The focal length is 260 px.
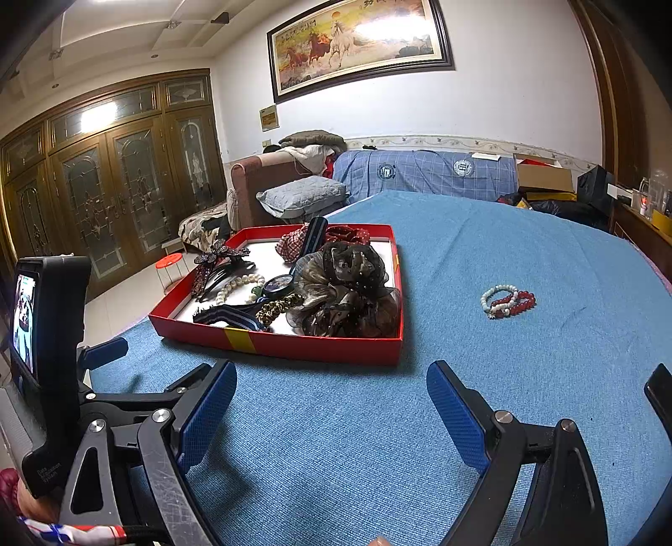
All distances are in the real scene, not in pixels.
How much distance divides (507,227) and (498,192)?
1.181 metres

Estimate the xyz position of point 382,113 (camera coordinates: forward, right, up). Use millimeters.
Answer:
(1776, 436, 1489)

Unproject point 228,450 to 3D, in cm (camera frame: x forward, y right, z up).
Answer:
(14.3, -7.2, -11.2)

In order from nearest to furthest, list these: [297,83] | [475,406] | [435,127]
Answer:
[475,406], [435,127], [297,83]

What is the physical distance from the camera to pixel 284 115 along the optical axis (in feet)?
7.773

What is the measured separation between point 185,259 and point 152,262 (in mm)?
695

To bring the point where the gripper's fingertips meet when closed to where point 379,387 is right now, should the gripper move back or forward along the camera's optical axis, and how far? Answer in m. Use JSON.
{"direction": "forward", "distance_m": 0.055}

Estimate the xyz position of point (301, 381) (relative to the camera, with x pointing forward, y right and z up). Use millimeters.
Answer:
(197, -24, -74)

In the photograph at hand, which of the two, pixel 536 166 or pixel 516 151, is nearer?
pixel 536 166

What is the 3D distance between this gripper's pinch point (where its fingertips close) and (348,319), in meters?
0.076

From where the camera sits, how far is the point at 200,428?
71 millimetres

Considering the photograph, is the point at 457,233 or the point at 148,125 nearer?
the point at 457,233

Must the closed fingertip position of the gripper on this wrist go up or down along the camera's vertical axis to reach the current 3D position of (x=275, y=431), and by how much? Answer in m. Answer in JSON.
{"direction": "down", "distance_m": 0.063}

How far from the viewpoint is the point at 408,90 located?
5.031 ft

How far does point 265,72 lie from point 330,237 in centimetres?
318.1

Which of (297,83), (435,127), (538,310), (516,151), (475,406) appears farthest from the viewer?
(297,83)

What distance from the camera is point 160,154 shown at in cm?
257.3

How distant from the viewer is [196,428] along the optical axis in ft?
0.226

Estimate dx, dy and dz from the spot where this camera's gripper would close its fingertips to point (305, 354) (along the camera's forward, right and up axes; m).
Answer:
(0.081, -0.023, -0.018)

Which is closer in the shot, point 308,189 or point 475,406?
point 475,406

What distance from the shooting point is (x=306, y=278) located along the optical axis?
23.5 centimetres

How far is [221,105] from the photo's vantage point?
9.348 feet

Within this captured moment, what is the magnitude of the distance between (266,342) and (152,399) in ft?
0.363

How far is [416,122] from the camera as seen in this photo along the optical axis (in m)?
1.652

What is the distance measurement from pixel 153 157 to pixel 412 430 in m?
3.879

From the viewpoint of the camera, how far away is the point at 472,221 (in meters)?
0.481

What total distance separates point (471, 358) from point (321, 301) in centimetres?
14.1
